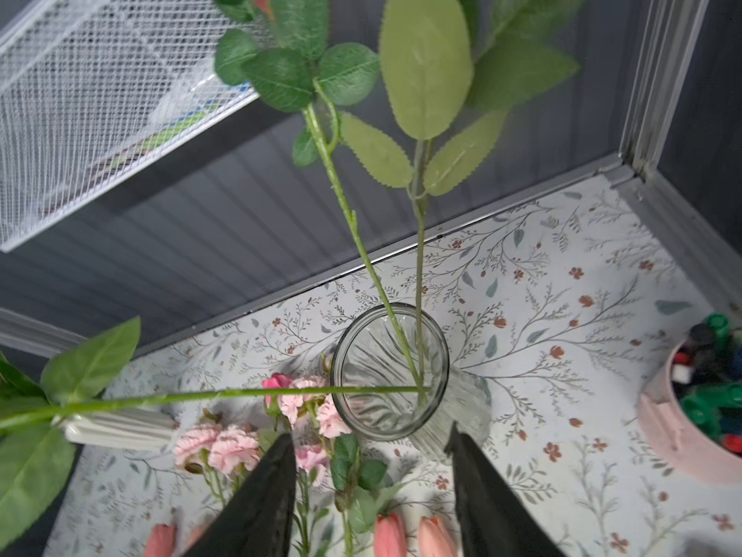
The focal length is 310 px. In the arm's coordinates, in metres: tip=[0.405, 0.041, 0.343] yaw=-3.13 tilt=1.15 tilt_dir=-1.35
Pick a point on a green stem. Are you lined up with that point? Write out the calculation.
Green stem: pixel (312, 122)
Where the gripper would land if lowered straight down: (506, 504)
Offset right in the image: about -0.041 m
Offset up in the image: about 0.177 m
Image right, in the arm's axes = (cos(yaw), sin(yaw)) = (cos(-3.13), sin(-3.13)) = (-1.000, -0.012)
Image up, in the arm's axes = (-sin(yaw), cos(yaw)) = (0.012, -1.000)
Move = offset right * image right + offset up * image up = -0.041 * (-1.000, -0.012) + 0.177 * (0.012, -1.000) = (0.043, -0.177) m
Target = tip + move = (0.405, 0.041) + (0.043, -0.177) = (0.448, -0.136) m
Distance to move = sqrt(0.043^2 + (-0.177)^2) = 0.182 m
Lined up (within 0.02 m)? 0.182 >= 0.02, so no
